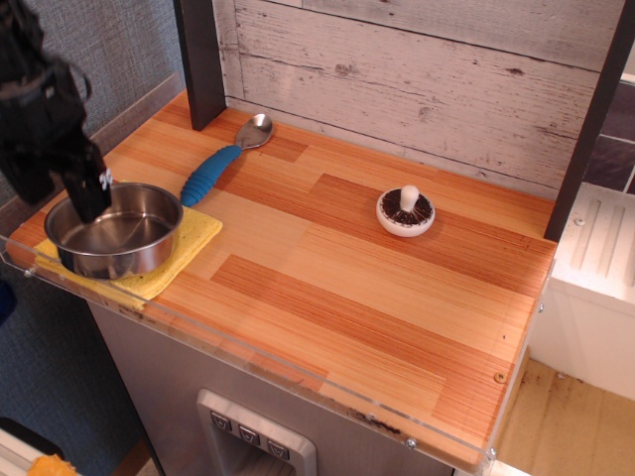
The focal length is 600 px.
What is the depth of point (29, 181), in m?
0.448
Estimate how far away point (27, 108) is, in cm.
37.9
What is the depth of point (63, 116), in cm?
40.7
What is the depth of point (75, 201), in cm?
41.9
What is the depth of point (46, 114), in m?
0.394
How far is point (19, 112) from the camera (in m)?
0.379
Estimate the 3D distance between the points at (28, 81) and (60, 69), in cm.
2.8
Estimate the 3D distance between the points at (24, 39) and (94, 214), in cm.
13.1
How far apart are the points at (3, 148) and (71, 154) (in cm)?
6.9
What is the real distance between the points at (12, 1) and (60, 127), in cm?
9.0
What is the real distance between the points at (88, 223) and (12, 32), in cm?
13.8
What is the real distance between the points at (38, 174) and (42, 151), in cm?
6.2
